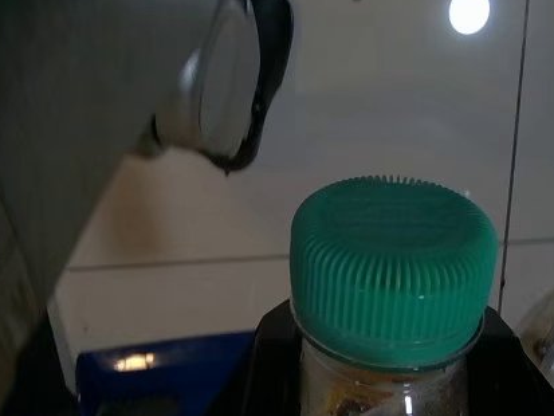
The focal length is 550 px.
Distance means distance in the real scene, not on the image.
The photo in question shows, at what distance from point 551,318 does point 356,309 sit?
73.5 cm

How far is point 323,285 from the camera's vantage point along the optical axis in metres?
0.066

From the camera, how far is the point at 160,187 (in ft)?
2.195

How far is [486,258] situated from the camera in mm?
69

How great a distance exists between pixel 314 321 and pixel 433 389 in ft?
0.061

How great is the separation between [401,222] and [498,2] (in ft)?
2.015

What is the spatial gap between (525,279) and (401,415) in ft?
2.309

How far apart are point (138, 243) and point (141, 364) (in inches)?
6.88

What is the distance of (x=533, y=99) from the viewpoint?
24.74 inches

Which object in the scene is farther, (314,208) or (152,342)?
(152,342)

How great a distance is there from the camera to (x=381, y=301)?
0.210 ft

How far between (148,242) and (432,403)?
2.150 ft

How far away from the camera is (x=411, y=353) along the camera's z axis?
0.066 meters

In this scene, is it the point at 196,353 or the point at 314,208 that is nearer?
the point at 314,208

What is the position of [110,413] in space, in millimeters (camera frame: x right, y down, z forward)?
(-218, 272, 735)

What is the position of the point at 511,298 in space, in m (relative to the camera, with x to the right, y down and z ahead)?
(0.318, 0.123, 0.706)

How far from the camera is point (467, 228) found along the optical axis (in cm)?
7.1

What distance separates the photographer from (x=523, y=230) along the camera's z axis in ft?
2.223

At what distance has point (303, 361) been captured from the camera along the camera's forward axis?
77mm

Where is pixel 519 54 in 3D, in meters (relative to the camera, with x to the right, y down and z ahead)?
(0.285, -0.180, 0.611)
